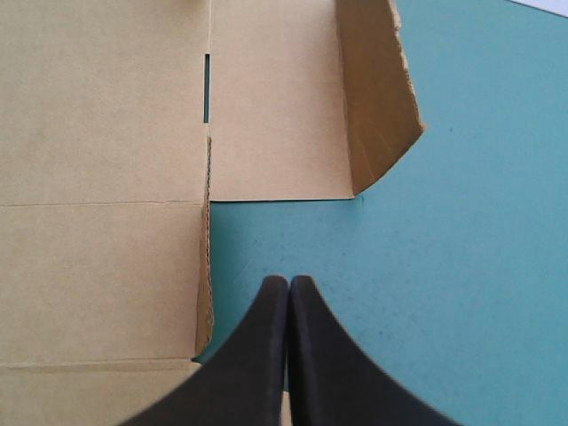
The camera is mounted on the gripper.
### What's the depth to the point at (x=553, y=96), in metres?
0.35 m

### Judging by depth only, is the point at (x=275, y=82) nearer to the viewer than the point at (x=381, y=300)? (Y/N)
N

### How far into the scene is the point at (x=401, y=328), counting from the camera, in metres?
0.28 m

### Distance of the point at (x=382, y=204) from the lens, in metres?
0.31 m

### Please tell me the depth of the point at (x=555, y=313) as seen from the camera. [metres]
0.29 m

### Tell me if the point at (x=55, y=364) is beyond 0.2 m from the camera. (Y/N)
Y

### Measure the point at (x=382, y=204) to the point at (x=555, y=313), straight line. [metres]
0.13 m

